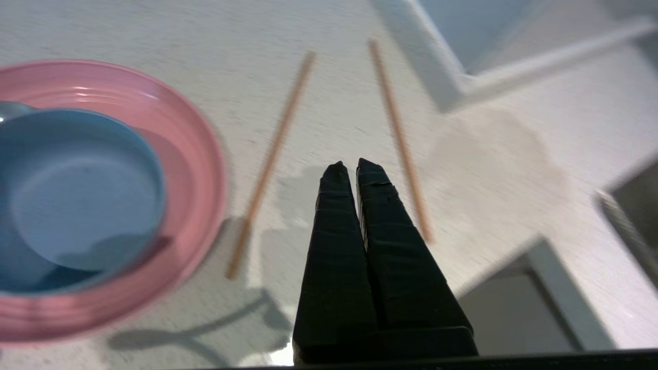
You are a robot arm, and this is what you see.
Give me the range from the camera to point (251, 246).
Approximately 10.5 inches

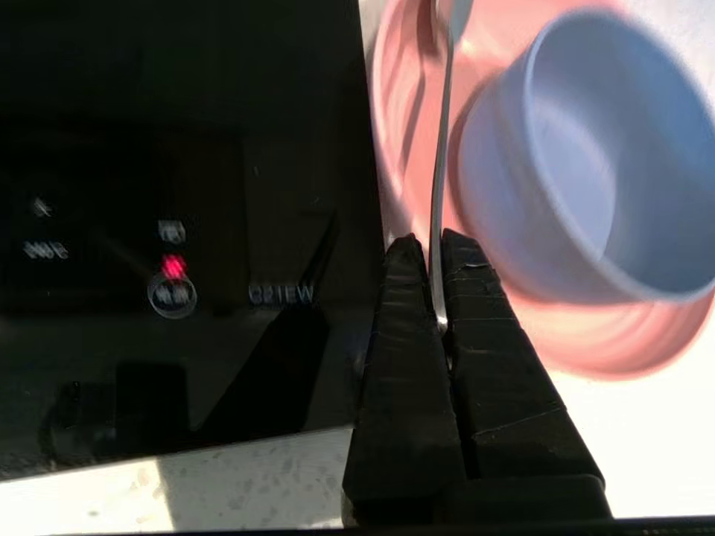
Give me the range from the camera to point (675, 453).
Approximately 8.3 inches

